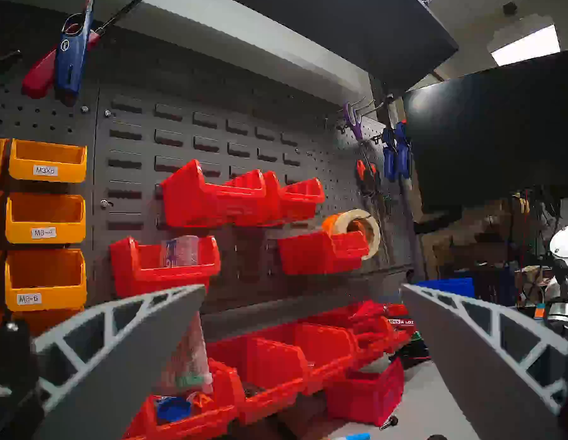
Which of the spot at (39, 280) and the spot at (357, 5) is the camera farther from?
The spot at (357, 5)
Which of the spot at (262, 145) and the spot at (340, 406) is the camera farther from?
The spot at (262, 145)
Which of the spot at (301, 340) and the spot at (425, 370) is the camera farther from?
The spot at (425, 370)
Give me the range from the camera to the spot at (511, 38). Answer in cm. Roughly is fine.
98 cm
